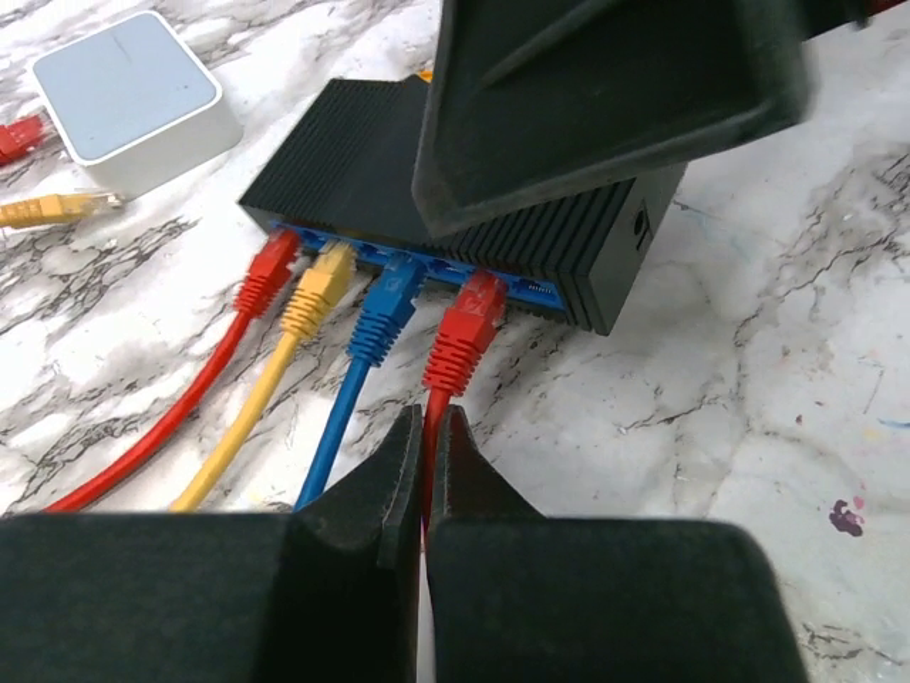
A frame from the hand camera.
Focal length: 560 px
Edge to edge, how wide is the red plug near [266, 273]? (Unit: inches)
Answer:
0.5 inches, roughly.
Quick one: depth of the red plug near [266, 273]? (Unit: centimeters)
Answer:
Roughly 18.8 centimeters.
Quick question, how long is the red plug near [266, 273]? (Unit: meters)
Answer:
0.032 meters.
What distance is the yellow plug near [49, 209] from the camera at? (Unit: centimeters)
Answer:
22.7 centimeters.
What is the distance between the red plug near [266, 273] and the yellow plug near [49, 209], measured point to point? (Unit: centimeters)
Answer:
About 11.6 centimeters, straight-line.
